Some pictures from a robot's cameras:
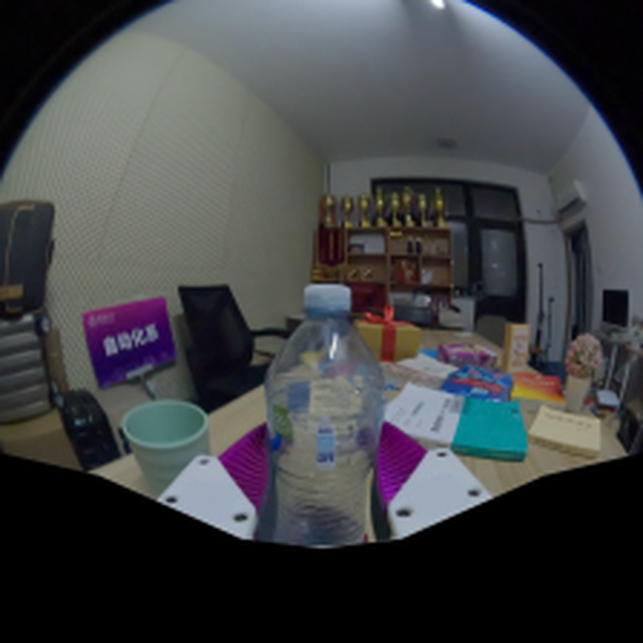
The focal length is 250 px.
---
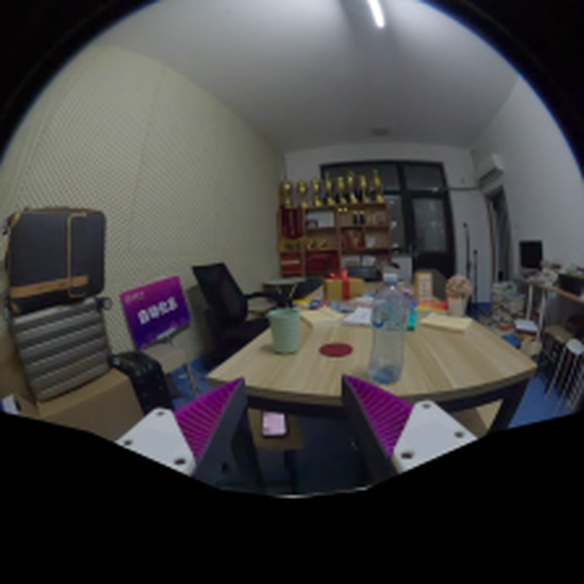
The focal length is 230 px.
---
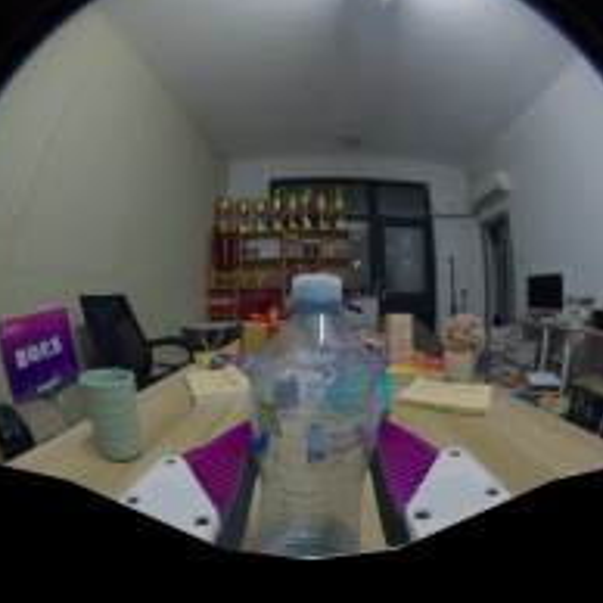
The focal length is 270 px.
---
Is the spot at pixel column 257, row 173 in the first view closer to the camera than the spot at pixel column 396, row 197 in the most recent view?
yes
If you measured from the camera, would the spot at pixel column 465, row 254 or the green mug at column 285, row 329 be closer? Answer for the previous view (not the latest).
the green mug at column 285, row 329
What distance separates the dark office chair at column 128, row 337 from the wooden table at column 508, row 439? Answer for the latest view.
6.0 ft
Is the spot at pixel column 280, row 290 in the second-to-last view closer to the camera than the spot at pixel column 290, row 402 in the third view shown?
no
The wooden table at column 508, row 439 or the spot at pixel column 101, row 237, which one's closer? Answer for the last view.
the wooden table at column 508, row 439
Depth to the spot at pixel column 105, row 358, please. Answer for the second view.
2.7 ft
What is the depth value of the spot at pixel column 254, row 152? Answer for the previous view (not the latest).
9.2 ft
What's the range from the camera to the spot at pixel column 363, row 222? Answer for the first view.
10.3 ft
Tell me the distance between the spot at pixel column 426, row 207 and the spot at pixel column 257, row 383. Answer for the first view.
9.8 ft
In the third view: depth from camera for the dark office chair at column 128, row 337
4.8 ft
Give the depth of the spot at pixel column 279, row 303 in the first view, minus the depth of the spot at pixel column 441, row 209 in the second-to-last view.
-1.4 ft
